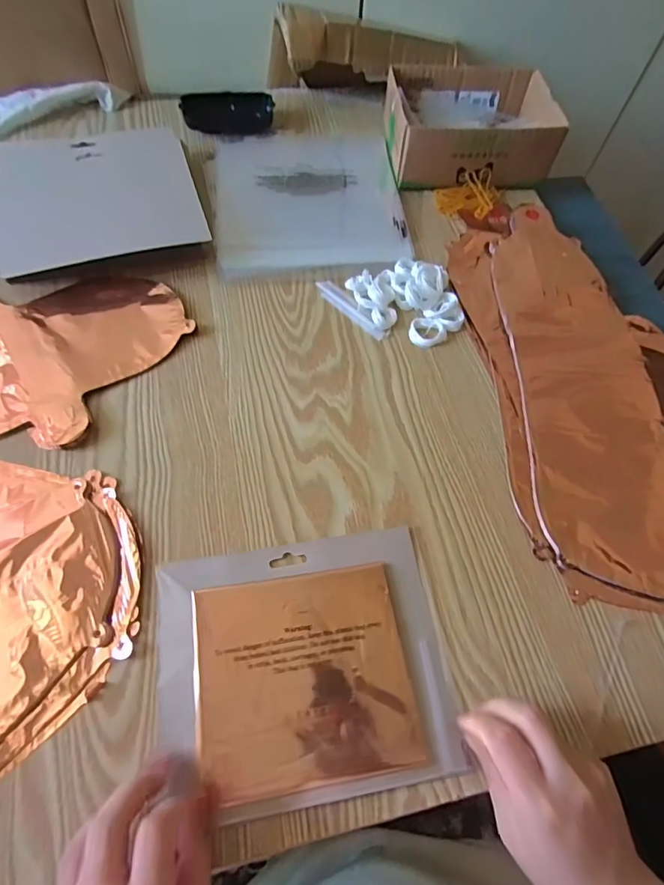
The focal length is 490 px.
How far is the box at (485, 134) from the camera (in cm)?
57.2
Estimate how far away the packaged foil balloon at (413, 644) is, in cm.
33.5
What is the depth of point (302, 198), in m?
0.552
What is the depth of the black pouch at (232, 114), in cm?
59.8
